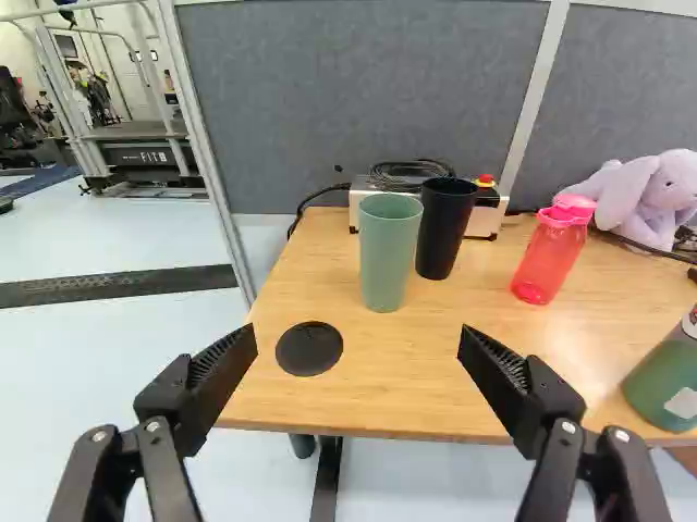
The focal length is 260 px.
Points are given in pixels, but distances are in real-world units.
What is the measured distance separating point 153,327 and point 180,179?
208.2 cm

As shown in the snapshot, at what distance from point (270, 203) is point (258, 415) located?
2.218 ft

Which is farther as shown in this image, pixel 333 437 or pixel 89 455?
pixel 333 437

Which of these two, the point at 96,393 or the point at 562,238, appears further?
the point at 96,393

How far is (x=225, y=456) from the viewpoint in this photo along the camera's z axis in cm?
83.9

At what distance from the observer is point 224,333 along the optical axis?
1.255 m

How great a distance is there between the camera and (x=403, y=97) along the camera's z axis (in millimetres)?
640

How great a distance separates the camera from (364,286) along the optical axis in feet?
1.346

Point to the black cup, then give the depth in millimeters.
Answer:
(443, 234), 424 millimeters

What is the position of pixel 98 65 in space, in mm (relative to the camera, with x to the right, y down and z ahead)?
(-5038, -4022, 4821)

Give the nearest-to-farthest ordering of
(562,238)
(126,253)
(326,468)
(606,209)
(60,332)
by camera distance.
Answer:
1. (562,238)
2. (606,209)
3. (326,468)
4. (60,332)
5. (126,253)

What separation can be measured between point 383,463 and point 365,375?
2.252ft

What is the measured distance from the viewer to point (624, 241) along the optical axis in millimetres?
585

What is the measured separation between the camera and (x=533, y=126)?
2.152 ft

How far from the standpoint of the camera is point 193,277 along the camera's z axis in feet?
5.272

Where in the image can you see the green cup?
(389, 256)

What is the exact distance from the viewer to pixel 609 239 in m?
0.612

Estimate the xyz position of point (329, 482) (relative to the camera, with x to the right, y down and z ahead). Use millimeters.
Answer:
(-83, 624, 764)

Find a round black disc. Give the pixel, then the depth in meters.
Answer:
(310, 349), 0.362 meters

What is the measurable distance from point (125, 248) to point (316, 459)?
80.59 inches

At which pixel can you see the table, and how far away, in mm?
(419,364), 344 mm
